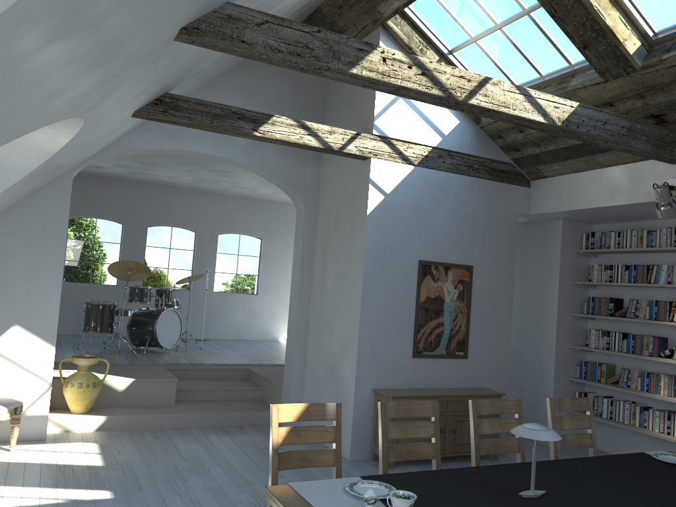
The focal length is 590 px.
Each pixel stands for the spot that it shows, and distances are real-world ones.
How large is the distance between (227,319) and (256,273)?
1132 millimetres

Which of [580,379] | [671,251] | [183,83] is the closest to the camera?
[183,83]

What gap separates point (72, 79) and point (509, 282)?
17.5 ft

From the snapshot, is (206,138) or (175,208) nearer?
(206,138)

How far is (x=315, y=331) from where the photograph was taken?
6.89 meters

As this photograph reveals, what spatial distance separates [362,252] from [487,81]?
2345 millimetres

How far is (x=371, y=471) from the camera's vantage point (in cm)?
558

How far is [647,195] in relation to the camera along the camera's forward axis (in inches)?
222

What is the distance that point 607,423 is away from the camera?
704 centimetres

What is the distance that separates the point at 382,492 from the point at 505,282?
4.43m

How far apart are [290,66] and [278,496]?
2.52m

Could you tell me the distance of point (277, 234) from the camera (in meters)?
12.4

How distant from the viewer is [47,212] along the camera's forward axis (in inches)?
231

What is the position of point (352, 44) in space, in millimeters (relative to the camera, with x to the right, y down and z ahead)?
(95, -1340, 3755)

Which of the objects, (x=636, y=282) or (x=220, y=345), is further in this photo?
(x=220, y=345)

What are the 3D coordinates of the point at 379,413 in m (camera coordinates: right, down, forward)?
(0.27, 1.04, 3.80)

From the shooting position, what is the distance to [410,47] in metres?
6.18

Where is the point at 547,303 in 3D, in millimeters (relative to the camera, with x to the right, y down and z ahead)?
(2627, 625, 7339)

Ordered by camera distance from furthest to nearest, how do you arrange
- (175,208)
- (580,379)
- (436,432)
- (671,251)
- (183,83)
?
(175,208) > (580,379) > (671,251) > (183,83) > (436,432)

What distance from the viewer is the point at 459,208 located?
6553mm

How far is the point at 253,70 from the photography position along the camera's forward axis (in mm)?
6846

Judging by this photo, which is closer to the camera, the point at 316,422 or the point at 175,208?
the point at 316,422

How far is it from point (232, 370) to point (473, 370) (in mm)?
3511
